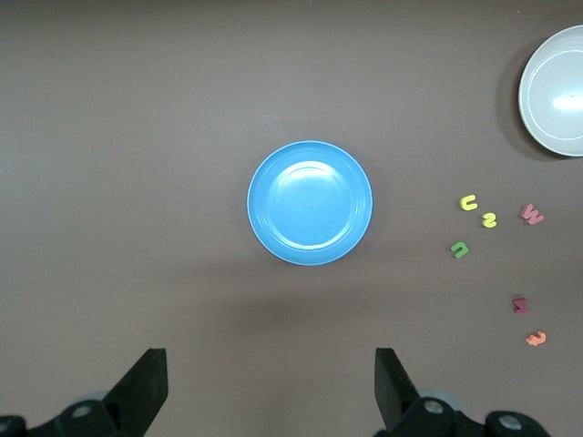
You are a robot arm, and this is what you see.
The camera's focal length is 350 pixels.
pre-approach fingertip alignment for the blue plate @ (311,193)	right: 3.7 cm and up: 7.3 cm
